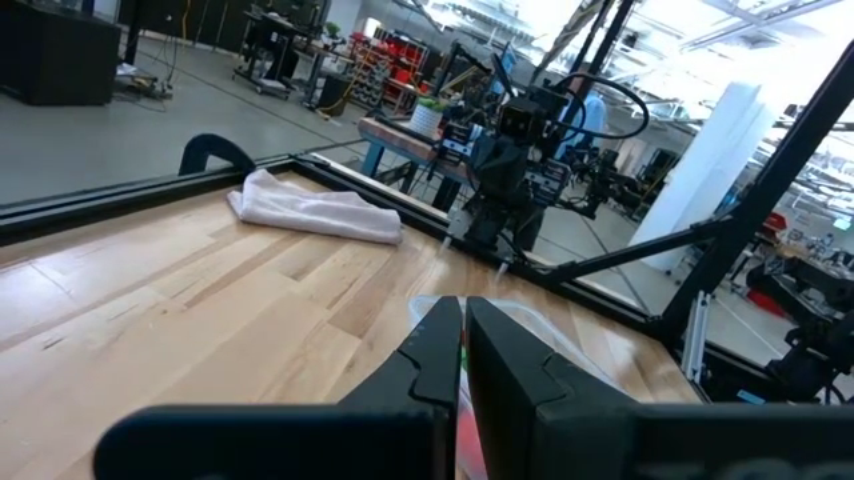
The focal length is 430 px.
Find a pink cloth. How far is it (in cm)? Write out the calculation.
Pixel: (274, 204)
Endpoints: (230, 192), (399, 220)
Span in pixels = sqrt((399 - 230)^2 + (220 - 192)^2) = 171 px
Real span: about 24.2 cm
Distance from the camera = focal length * real span / span in pixels = 430 * 24.2 / 171 = 60.9 cm
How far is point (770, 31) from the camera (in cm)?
425.1
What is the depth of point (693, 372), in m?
0.652
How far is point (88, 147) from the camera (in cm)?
248.5
